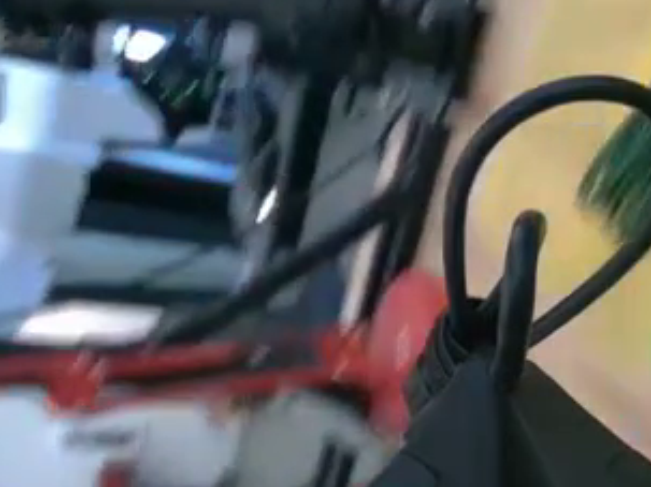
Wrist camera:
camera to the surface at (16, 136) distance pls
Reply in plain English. It's roughly 497.4 cm from the lens.
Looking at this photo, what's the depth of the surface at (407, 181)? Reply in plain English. That's 68.2 cm.
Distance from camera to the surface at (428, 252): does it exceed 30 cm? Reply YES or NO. YES.
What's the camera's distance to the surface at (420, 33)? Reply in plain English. Its depth is about 63.4 cm.
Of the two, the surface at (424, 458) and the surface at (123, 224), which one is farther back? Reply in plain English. The surface at (123, 224) lies farther out.
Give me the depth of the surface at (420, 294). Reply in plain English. Close to 61.5 cm.
